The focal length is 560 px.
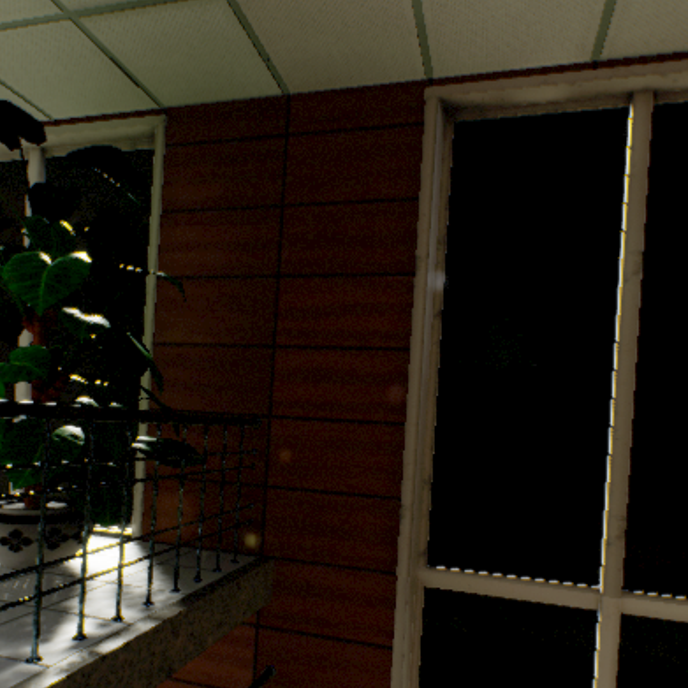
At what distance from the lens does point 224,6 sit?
11.5ft

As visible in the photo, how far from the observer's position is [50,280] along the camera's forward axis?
114 inches

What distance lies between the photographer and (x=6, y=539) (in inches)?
117

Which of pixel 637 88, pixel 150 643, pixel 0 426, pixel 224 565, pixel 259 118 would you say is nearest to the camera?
pixel 150 643

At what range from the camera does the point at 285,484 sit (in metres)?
3.87

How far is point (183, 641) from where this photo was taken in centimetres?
263

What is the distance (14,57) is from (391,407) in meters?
3.43

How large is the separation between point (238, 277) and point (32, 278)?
157cm

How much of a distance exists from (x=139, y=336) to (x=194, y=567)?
198cm

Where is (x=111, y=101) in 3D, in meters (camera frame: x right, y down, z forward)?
(-1.74, -1.75, 4.51)

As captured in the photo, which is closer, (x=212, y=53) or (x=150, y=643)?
(x=150, y=643)

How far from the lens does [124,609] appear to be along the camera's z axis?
8.45 feet

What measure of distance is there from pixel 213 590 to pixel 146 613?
49 centimetres

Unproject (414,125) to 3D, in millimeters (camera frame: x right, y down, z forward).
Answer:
(465, -1407, 4057)

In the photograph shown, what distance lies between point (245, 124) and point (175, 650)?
11.7 feet

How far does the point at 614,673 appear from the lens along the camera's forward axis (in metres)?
3.26

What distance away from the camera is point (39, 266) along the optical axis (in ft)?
9.75

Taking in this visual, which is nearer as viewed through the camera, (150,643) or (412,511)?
(150,643)

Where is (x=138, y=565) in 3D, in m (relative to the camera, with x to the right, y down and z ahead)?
(-1.32, 1.43, 3.39)

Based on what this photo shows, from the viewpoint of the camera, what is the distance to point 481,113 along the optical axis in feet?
13.5

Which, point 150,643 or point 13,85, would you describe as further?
point 13,85

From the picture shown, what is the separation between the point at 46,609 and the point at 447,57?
3.88m

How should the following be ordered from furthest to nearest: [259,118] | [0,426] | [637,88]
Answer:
1. [259,118]
2. [637,88]
3. [0,426]
